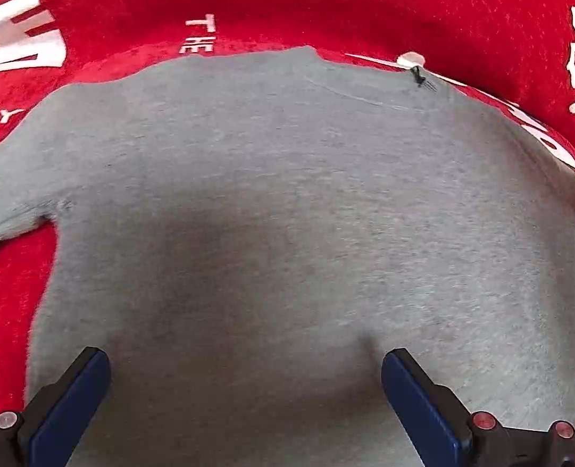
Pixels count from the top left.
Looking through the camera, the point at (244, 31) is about 12.6 inches away.
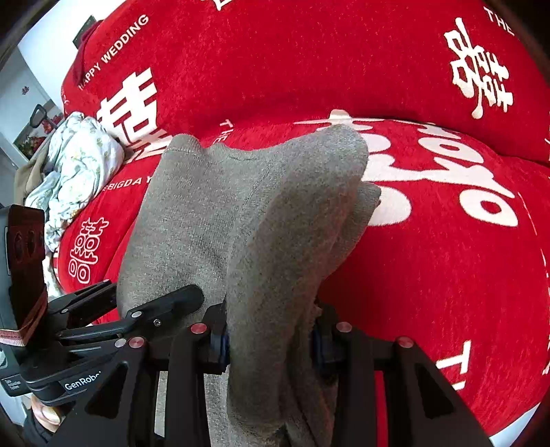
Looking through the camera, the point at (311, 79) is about 11.2 inches away.
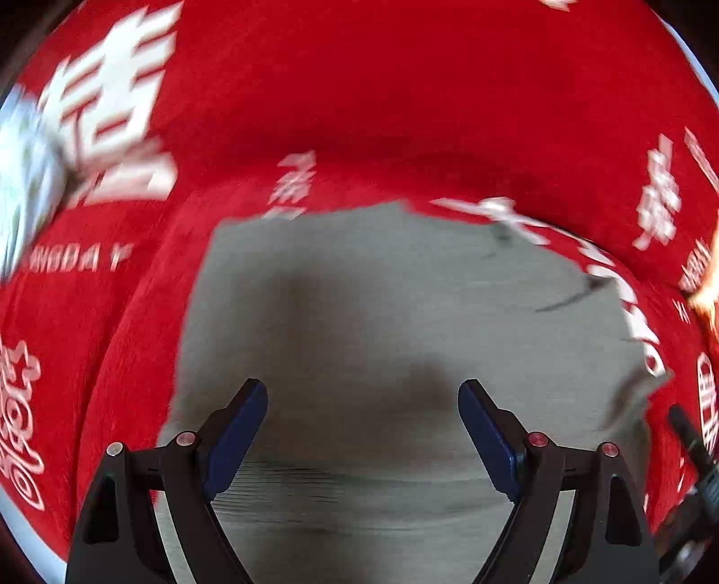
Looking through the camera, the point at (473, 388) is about 4.2 inches away.
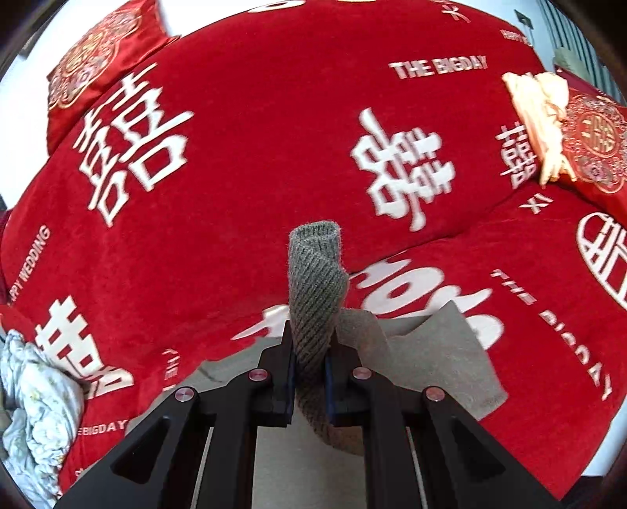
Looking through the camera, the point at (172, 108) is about 10.5 inches away.
